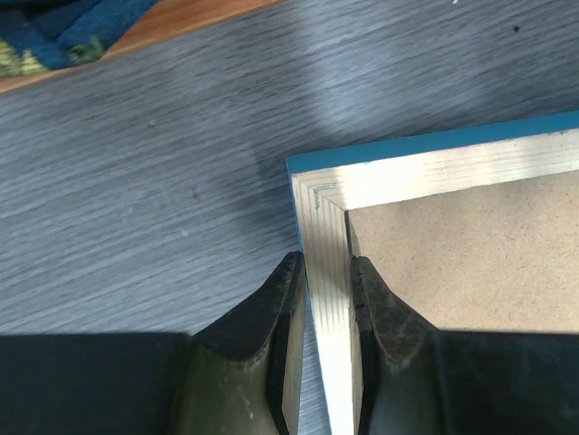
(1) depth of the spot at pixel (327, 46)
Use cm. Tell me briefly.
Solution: Depth: 13.5 cm.
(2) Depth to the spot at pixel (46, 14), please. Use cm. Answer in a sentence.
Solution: I'd estimate 7.5 cm.
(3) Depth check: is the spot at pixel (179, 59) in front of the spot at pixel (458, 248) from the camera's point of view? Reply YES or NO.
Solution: YES
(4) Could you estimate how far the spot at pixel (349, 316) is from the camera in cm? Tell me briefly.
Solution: About 15.2 cm.
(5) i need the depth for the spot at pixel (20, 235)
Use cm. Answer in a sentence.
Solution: It's about 15.2 cm away.
